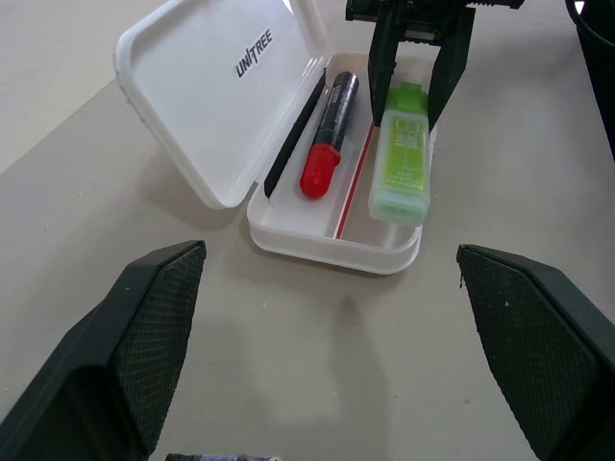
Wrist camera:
Find the depth of the spot at <14, 324>. Give it in m. roughly 0.166 meters
How far is the spot at <274, 38> from me, looking through this camera, in m? roughly 0.201 meters
Estimate the camera's range to the red marker. Give it in m. Don't guess: give not visible if it isn't shown. roughly 0.201 meters
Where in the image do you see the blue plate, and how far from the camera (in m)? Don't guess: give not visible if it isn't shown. not visible
